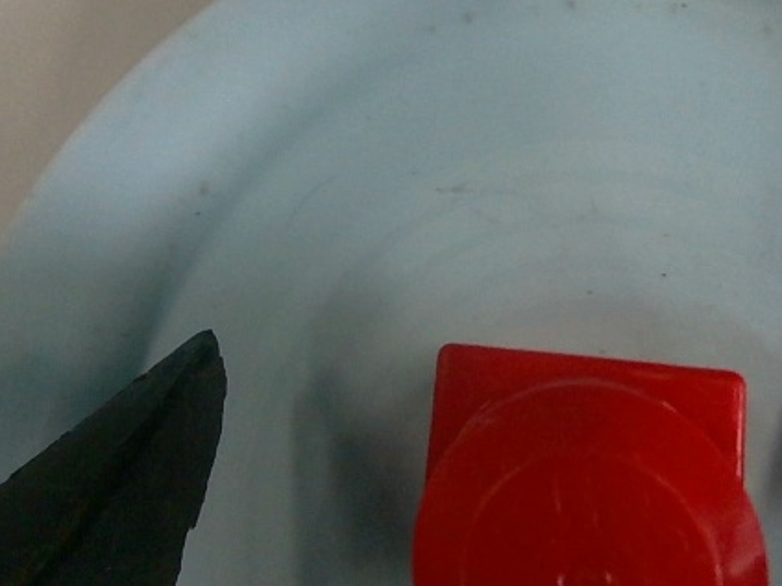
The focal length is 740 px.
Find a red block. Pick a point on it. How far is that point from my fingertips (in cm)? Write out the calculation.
Where the fingertips would meet: pixel (534, 358), depth ≈ 10.1 cm
Red block: pixel (590, 492), depth ≈ 6.9 cm
Ahead = object depth - fingertip depth = 6.9 - 10.1 = -3.2 cm
Right of the fingertips ≈ 0.2 cm
Down from the fingertips ≈ 0.5 cm
Straight-line distance = √(ahead² + right² + down²) = √((-3.2)² + 0.2² + 0.5²) = 3.2 cm
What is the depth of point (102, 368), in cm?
10.9
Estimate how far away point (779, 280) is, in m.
0.109
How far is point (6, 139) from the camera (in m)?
0.126
